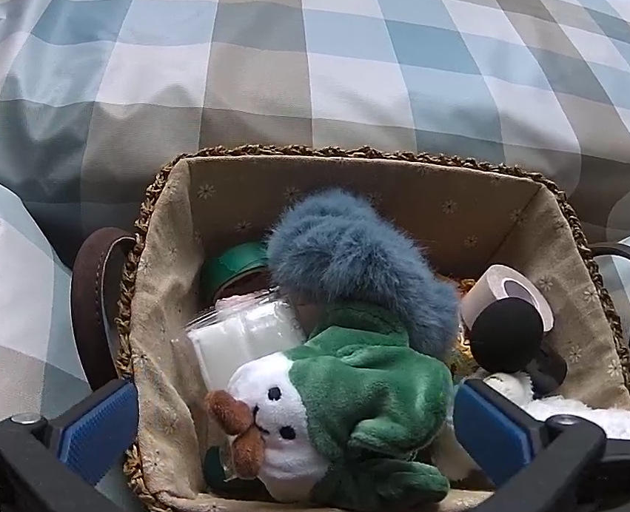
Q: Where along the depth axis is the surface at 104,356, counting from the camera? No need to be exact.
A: 19 centimetres.
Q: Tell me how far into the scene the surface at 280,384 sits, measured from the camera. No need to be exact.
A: About 18 centimetres.
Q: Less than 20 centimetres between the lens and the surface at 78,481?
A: yep
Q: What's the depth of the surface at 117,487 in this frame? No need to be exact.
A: Approximately 18 centimetres.
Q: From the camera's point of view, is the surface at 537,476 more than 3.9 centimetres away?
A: yep
